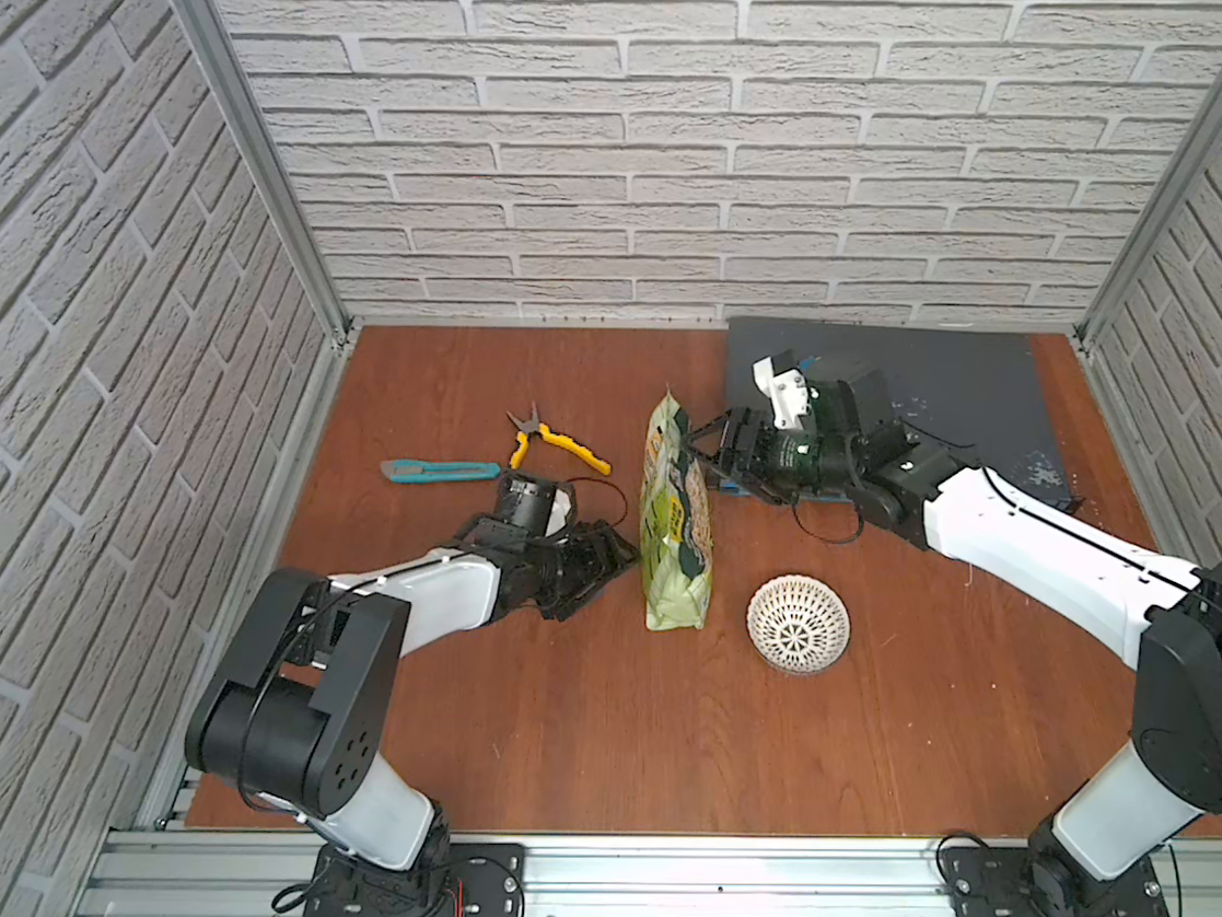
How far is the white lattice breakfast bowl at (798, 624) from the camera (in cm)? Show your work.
True size ≈ 10.9 cm
Endpoints: (762, 589), (833, 660)
Apparent size = √((833 − 762)² + (660 − 589)²) = 100 px
Focal length ≈ 790 px
Depth = focal length × true size / apparent size = 790 × 10.9 / 100 = 86.1 cm
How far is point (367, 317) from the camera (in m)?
1.268
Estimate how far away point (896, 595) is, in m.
0.956
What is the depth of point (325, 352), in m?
1.261
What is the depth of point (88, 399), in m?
0.737
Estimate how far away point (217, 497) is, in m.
0.960
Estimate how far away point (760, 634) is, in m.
0.899
